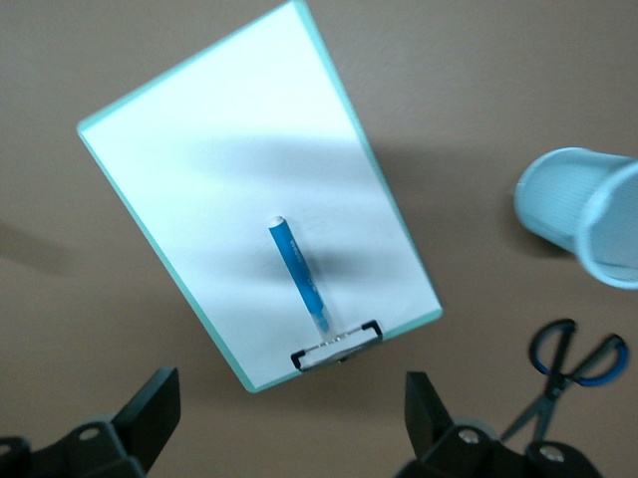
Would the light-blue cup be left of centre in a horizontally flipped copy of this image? yes
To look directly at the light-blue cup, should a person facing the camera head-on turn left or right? left
